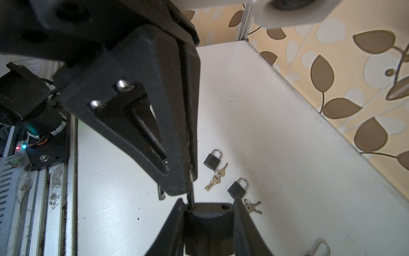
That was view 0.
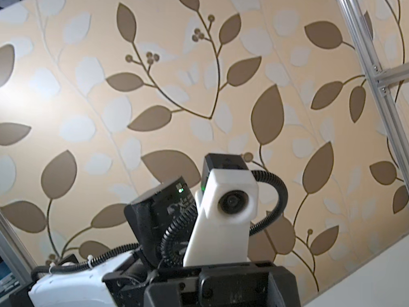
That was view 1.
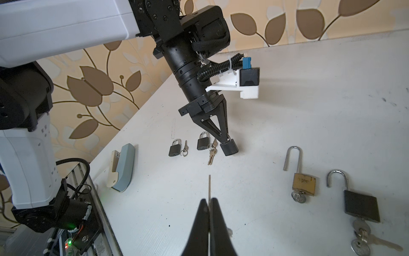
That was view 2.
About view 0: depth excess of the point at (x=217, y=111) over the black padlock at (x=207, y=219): 37 centimeters.
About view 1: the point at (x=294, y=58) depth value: 74 centimeters.
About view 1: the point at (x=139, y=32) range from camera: 73 centimeters.
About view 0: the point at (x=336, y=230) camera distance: 31 centimeters.
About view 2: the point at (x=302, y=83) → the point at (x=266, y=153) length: 20 centimeters.
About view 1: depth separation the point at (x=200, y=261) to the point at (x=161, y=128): 52 centimeters.
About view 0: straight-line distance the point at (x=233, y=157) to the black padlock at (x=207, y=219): 30 centimeters.
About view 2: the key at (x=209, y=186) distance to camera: 31 centimeters.
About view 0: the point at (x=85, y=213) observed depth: 27 centimeters.
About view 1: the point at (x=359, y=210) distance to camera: 76 centimeters.
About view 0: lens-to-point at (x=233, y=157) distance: 37 centimeters.
